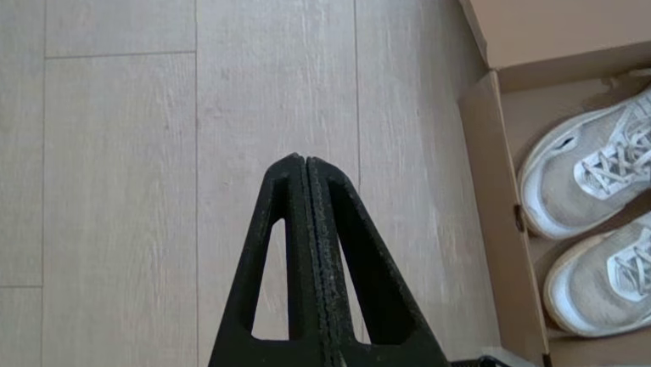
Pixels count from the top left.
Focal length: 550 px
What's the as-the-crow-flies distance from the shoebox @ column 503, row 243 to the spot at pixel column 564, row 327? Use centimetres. 11.8
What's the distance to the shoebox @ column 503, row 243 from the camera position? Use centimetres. 63.1
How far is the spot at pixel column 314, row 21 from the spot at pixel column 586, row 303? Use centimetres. 45.9
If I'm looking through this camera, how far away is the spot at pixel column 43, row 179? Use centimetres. 67.8
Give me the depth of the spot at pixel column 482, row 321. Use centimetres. 68.9
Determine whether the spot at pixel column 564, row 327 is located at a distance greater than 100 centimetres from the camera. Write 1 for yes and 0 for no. 0
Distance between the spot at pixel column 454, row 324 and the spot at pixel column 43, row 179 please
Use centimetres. 55.1
